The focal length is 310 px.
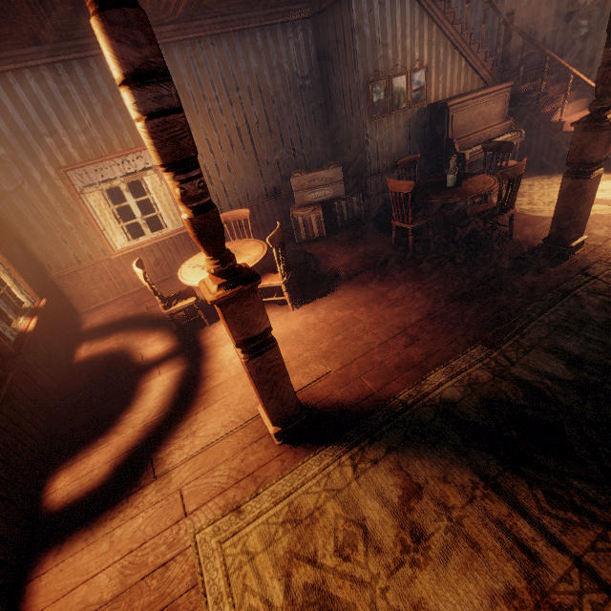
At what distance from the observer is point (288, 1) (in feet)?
17.6

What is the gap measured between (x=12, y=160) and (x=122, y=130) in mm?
1702

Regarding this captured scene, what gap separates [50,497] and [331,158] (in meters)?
7.63

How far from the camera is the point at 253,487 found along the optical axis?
8.44 ft

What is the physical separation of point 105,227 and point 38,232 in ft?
3.30

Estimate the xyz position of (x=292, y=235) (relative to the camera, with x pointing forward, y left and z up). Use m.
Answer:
(7.12, 0.30, 1.63)

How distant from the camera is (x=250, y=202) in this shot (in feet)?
22.6

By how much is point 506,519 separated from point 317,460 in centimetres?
136

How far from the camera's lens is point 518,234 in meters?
4.98

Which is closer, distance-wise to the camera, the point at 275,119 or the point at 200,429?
the point at 200,429

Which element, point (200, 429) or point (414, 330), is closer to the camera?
point (200, 429)

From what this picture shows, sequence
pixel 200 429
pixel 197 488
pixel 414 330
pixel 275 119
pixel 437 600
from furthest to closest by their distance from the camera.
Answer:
pixel 275 119 → pixel 414 330 → pixel 200 429 → pixel 197 488 → pixel 437 600

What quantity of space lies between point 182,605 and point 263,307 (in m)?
2.05

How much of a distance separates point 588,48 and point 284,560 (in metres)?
10.8

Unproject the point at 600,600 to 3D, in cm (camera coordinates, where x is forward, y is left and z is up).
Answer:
(164, -159, -159)

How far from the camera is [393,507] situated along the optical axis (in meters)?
2.20

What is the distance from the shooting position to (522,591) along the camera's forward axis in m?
1.73

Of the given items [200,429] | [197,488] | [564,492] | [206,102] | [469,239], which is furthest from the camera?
[206,102]

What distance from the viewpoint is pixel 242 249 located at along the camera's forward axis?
482cm

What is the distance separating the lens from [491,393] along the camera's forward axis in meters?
2.76

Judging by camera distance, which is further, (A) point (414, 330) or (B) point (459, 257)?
(B) point (459, 257)

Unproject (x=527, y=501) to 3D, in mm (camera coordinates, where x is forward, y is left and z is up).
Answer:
(2061, -1497, -1323)

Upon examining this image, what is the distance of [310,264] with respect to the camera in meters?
5.69
